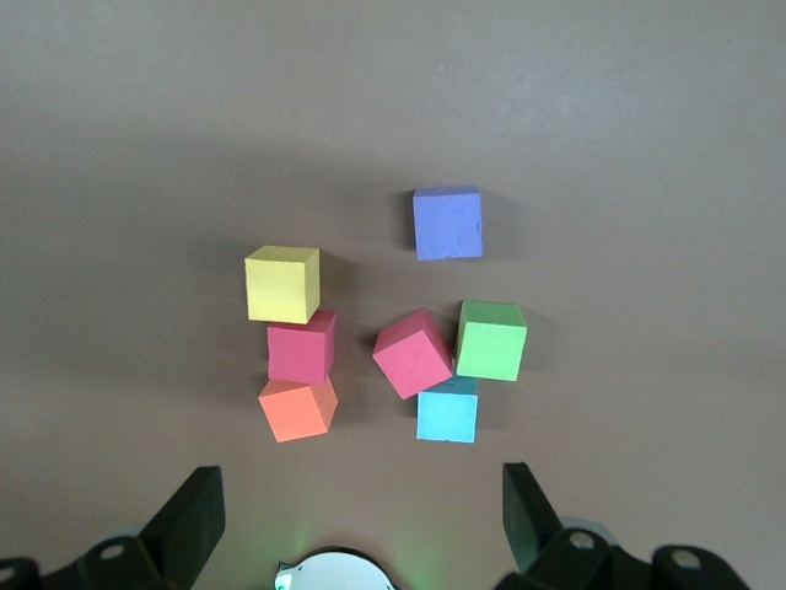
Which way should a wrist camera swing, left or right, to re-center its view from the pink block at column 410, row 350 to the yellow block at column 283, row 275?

left

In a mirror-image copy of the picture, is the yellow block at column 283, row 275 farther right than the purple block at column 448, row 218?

yes

